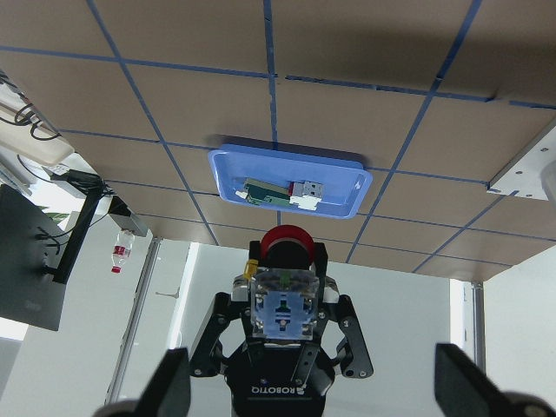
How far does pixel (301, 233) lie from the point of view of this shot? 26.7cm.
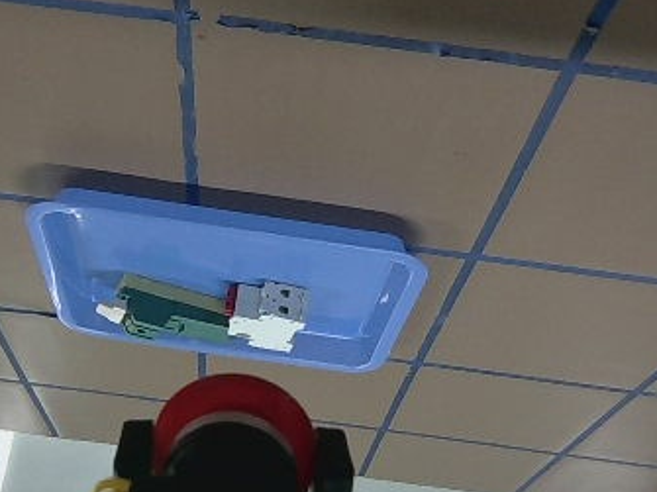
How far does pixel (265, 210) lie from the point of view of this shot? 74.0cm.
